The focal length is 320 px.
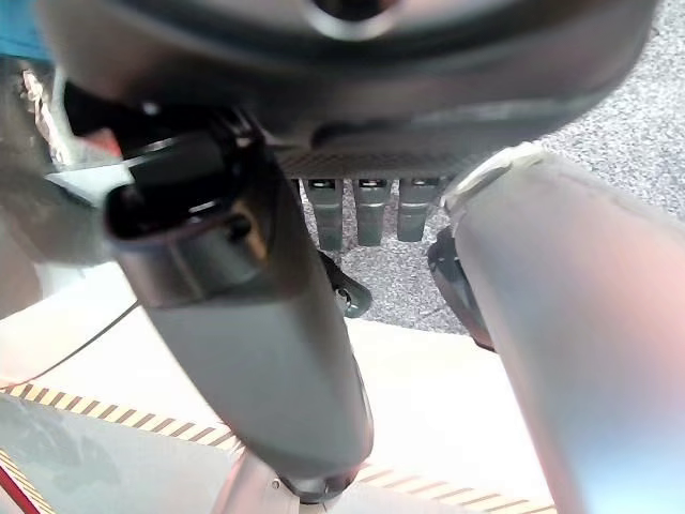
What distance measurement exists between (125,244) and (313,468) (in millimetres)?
87

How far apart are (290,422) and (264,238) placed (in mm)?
53

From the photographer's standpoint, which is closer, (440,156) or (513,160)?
(440,156)

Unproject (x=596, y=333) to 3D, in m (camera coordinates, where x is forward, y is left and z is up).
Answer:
(0.110, -0.088, -0.023)

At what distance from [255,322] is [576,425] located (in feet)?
0.35

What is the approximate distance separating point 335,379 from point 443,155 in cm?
6.3

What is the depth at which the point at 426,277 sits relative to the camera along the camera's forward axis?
0.57m

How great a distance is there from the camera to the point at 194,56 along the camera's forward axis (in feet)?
0.15

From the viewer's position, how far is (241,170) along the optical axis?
0.200 ft

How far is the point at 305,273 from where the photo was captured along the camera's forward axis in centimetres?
7.7

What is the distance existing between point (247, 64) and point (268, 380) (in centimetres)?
6.5

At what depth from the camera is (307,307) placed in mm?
78

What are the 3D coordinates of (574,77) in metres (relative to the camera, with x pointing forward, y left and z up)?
(0.047, -0.034, 0.027)

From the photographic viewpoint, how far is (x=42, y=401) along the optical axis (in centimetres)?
101.2

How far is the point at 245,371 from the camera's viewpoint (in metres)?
0.08

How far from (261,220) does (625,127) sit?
1.869 feet

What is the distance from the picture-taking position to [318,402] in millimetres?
89

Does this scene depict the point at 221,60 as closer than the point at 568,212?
Yes

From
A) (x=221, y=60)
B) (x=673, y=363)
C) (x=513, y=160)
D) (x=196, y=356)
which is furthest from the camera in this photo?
(x=513, y=160)

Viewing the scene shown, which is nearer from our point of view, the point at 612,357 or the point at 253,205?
the point at 253,205

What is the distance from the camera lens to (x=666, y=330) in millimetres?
98

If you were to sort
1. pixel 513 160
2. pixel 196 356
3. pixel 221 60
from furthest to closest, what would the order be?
pixel 513 160, pixel 196 356, pixel 221 60

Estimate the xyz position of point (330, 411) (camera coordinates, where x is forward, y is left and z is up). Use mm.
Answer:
(92, 3, -41)
